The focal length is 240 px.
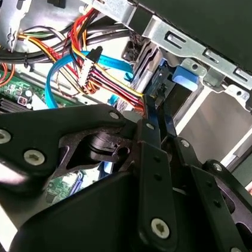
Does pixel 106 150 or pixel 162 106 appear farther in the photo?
pixel 162 106

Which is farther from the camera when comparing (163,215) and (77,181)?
(77,181)

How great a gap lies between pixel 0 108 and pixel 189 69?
0.27 m

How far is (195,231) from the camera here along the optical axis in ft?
0.25

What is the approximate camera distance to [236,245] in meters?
0.07

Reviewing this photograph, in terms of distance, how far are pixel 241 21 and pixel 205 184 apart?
8.7 cm

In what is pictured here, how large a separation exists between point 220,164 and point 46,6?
261mm

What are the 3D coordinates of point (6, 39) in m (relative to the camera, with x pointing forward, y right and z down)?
(0.241, -0.119, -0.087)

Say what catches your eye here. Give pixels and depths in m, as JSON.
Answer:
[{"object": "rail", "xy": [184, 76], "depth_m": 0.146}]

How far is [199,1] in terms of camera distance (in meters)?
0.12

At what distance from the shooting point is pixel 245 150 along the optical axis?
163mm

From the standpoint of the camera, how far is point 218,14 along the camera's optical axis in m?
0.12

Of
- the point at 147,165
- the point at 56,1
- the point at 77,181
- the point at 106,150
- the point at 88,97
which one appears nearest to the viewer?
the point at 147,165

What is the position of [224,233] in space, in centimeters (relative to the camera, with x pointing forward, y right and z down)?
(7.1, 3.0, 3.3)

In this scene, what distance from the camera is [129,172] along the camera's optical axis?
9.1 cm

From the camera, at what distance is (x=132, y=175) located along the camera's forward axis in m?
0.09

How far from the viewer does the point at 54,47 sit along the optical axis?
0.25 metres

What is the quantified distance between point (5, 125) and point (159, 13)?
0.298 feet
